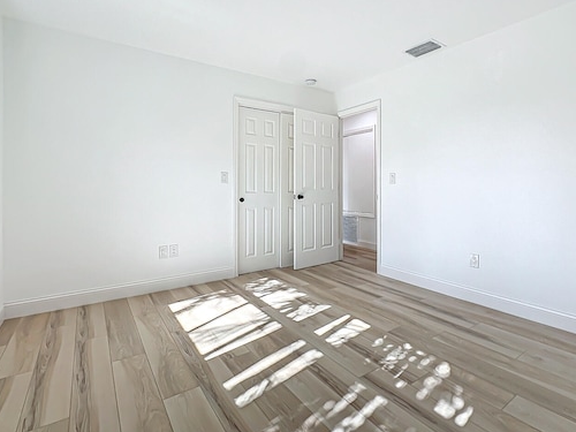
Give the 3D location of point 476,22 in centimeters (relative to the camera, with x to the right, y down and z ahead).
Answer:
(162, -166, 246)

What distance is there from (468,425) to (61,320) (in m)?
3.03

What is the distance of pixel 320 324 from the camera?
8.50ft

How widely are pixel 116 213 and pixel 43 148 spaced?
806 millimetres

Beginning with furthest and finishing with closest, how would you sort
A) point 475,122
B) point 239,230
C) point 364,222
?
point 364,222
point 239,230
point 475,122

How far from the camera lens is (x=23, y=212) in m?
2.92

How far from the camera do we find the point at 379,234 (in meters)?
3.93

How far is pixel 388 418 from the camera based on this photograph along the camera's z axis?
60.2 inches

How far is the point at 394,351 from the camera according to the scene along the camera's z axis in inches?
83.6

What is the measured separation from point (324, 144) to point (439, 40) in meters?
1.98

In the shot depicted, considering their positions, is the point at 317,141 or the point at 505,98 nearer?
the point at 505,98

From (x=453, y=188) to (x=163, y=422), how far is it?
2.97m

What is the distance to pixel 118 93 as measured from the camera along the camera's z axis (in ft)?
10.5

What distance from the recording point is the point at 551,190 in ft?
7.66

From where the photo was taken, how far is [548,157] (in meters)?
2.33

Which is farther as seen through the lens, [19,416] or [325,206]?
[325,206]

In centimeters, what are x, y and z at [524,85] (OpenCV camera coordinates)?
(202, -111, 243)

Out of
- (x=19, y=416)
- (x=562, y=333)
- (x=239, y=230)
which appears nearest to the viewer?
(x=19, y=416)

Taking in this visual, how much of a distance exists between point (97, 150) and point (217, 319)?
196 cm

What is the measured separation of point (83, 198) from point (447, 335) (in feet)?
11.0

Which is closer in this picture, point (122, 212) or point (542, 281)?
point (542, 281)

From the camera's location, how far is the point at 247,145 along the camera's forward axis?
13.2 ft

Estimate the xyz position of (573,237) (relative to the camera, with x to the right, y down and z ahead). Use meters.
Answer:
(2.21, 0.17, 2.24)
